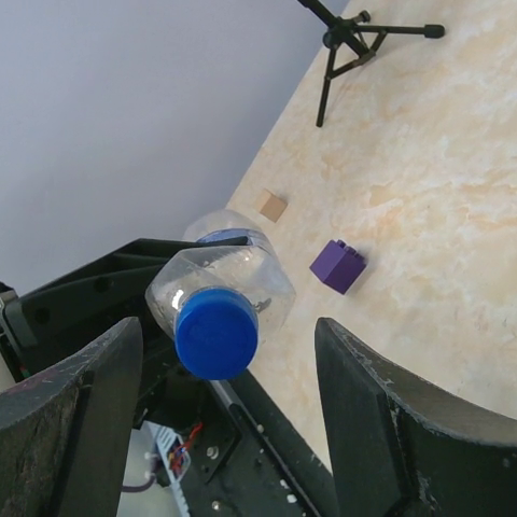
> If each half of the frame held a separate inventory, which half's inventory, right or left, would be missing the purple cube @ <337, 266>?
Left
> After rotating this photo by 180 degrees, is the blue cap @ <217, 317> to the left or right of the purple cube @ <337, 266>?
Right
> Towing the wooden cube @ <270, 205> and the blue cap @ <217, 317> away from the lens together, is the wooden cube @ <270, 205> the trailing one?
No
